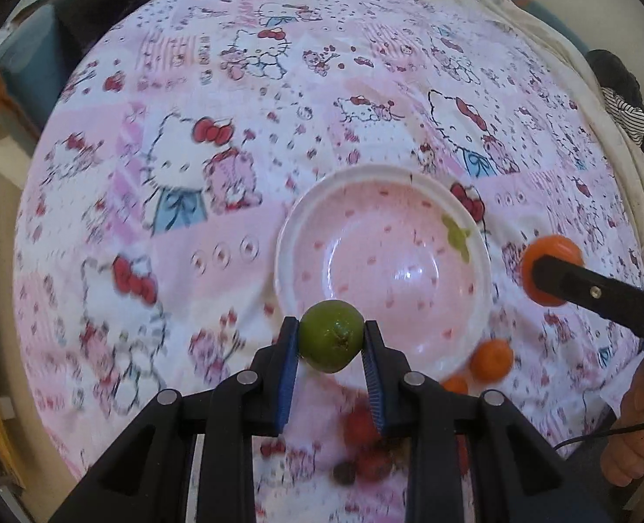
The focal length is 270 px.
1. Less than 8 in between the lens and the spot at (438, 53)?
No.
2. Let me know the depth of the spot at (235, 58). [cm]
25.4
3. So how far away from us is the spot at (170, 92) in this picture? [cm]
22.1
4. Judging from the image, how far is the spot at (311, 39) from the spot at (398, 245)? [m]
0.317
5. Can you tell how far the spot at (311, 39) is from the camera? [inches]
11.3
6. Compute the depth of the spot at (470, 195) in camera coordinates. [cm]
24.4
